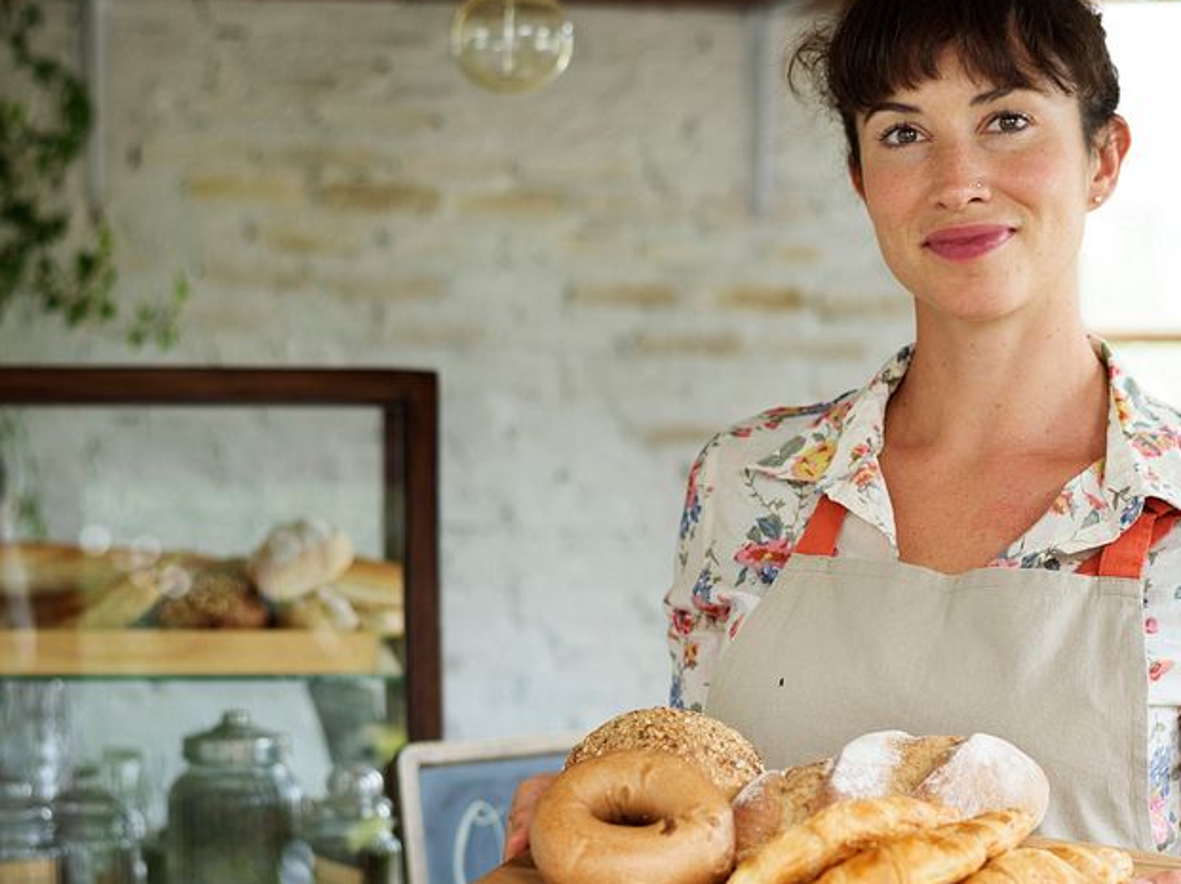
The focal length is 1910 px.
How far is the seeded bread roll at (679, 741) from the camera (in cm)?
123.7
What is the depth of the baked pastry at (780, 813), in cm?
117.3
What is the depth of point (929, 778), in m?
1.218
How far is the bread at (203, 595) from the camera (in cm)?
232.4
